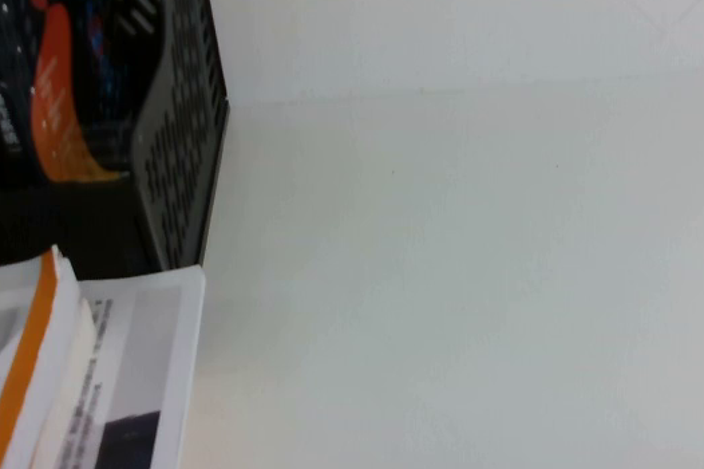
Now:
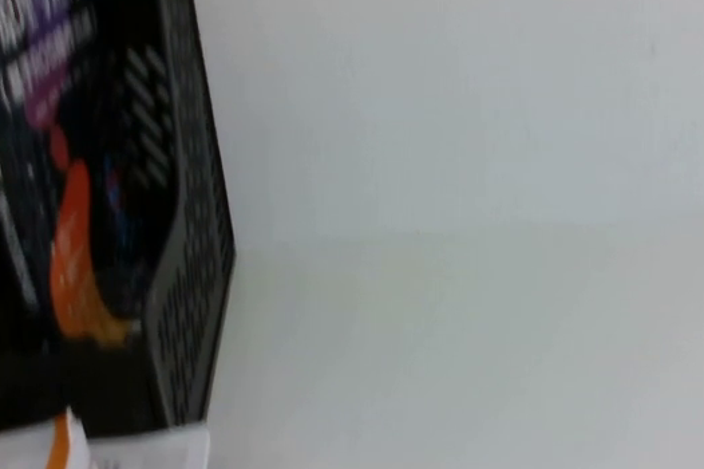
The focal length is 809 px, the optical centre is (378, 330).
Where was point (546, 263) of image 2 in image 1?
[555, 115]
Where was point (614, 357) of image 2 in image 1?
[623, 207]
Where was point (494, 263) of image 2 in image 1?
[500, 116]
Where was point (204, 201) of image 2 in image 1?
[192, 43]
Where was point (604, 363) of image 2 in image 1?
[611, 214]
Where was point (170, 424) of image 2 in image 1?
[163, 265]
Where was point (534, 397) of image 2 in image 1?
[538, 247]
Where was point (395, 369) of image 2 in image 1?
[395, 221]
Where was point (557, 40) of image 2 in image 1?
out of view
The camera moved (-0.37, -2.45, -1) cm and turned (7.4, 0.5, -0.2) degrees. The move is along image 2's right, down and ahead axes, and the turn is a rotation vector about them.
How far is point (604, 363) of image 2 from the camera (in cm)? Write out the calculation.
In image 1: (611, 214)
Lens distortion: small
With the camera's turn undone = (611, 214) rotated by (-7.4, -0.5, 0.2) degrees = (601, 320)
Shift in y = 320 - 363 = -43 px
Pixels from centre = 320 - 330 = -10 px
Depth = (focal length × move down - pixels from centre × move ahead) / shift = (809 × (-2.45) - (-10) × (-1)) / (-43) = (-1982.05 - 10) / (-43) = -1992.05 / (-43) = 46.3 cm
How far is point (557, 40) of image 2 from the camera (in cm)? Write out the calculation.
In image 1: out of view, so can't triangulate
Depth by eye ≈ 55.3 cm
